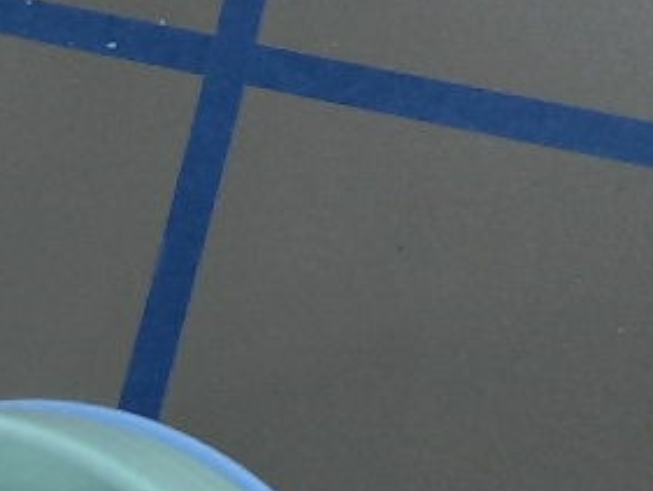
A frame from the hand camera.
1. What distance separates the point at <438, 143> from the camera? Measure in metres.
0.243 m
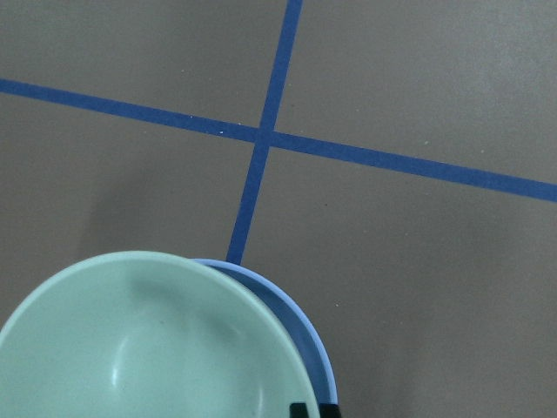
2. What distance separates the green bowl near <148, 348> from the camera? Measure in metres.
0.203 m
